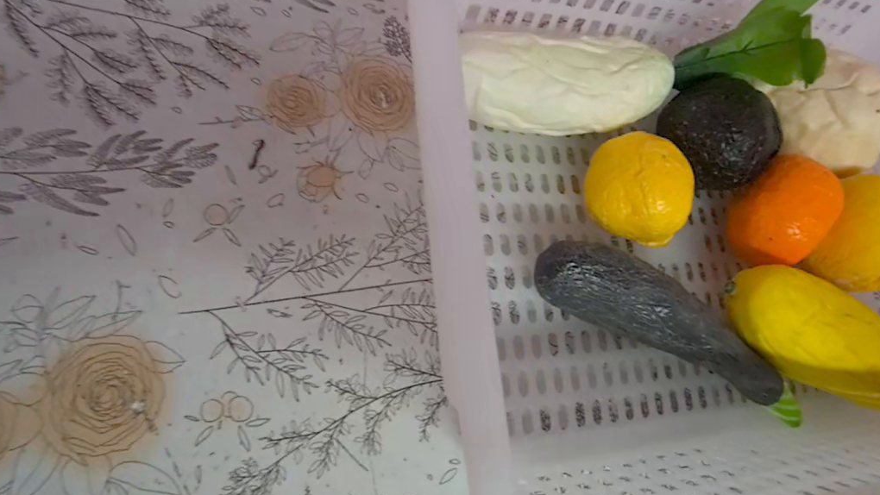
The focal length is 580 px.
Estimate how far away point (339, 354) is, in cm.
25.3
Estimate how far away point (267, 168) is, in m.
0.27
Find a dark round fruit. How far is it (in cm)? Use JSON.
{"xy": [719, 121], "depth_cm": 30.6}
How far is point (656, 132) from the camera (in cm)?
32.6
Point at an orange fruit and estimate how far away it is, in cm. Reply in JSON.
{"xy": [788, 210], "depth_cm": 30.3}
